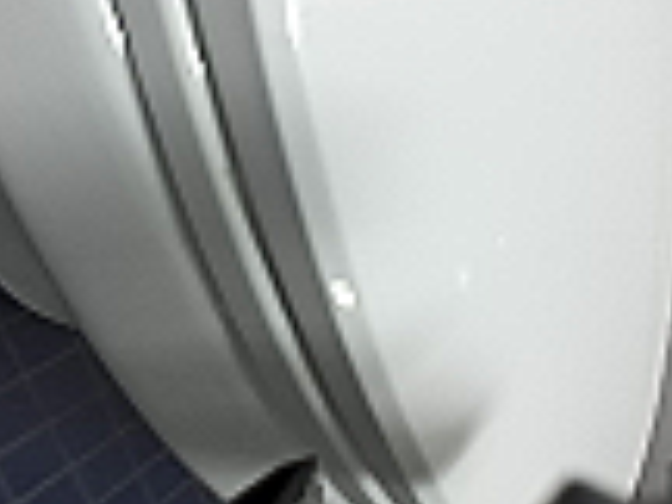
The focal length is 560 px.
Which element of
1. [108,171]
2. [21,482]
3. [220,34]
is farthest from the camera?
[21,482]

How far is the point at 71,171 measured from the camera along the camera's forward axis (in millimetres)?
141

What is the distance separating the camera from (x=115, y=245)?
14.7cm

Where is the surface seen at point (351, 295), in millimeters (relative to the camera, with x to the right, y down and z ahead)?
(4, 10, 129)

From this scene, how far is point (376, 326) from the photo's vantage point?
136 mm

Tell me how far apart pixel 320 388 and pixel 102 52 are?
93 mm

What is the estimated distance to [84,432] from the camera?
1.865 feet

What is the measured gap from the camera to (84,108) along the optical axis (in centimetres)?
13.2

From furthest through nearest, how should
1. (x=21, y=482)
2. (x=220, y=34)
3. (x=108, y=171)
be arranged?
1. (x=21, y=482)
2. (x=108, y=171)
3. (x=220, y=34)

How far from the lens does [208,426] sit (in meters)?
0.175

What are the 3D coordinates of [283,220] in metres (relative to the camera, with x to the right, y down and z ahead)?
(-0.011, -0.007, 0.123)

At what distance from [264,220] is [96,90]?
0.047 metres

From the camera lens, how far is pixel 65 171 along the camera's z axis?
0.142 metres

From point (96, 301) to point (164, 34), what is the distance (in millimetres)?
80

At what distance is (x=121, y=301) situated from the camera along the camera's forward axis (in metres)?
0.157

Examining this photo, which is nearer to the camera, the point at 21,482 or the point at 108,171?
the point at 108,171

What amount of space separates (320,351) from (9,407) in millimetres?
490

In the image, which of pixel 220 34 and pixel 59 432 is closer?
pixel 220 34

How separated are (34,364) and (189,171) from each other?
49.0 centimetres

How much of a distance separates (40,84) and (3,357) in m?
0.462

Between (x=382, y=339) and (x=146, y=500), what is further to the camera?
(x=146, y=500)

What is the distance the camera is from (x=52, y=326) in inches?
21.47

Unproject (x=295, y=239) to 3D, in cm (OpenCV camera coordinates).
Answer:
(-0.9, -0.3, 12.3)
